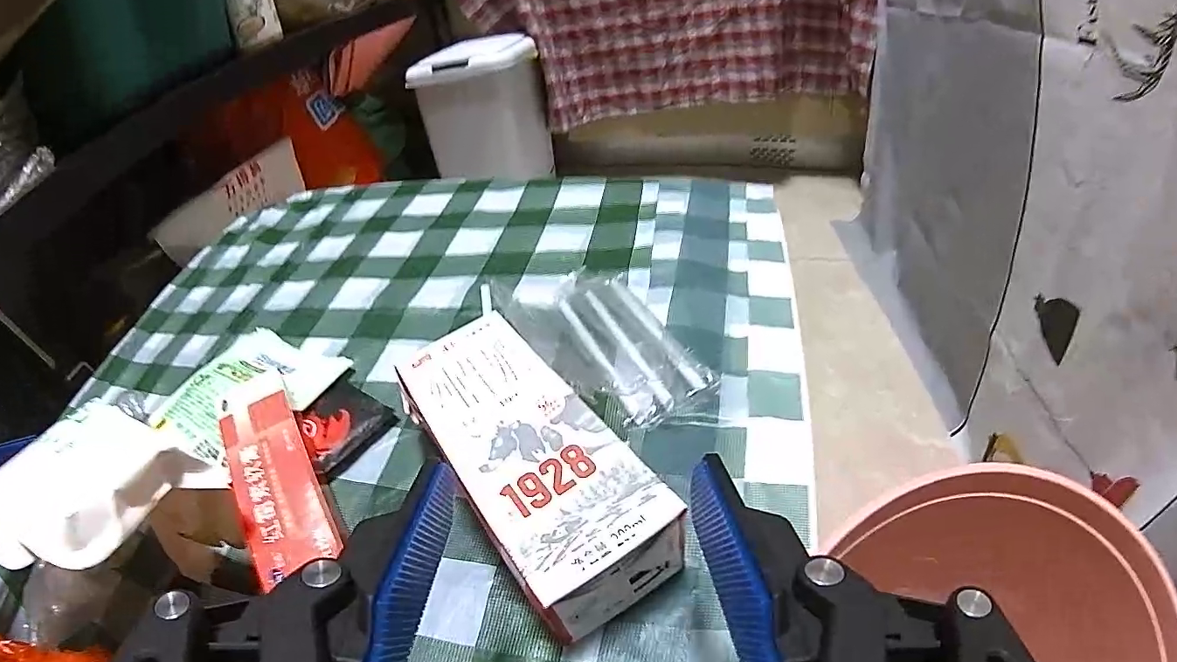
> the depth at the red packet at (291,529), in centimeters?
I'd say 15.8 cm.
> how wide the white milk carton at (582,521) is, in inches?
Close to 1.8 in.
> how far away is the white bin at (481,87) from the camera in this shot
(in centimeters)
That's 77.2 cm.
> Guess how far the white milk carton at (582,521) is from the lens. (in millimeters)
Its depth is about 140 mm.
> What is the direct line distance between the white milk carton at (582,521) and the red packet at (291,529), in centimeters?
About 10.2 cm, straight-line.
